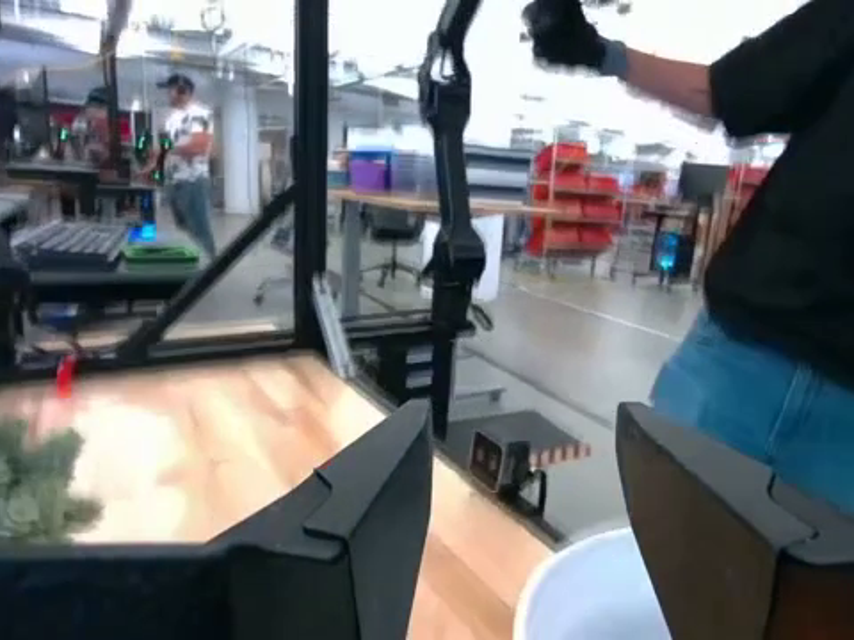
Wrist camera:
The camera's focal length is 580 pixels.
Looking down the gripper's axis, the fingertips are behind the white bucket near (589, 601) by 0.086m.
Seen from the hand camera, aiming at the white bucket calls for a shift down.
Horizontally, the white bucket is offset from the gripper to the right.
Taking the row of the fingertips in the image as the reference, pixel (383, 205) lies above it.
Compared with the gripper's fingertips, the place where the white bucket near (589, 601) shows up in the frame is lower.
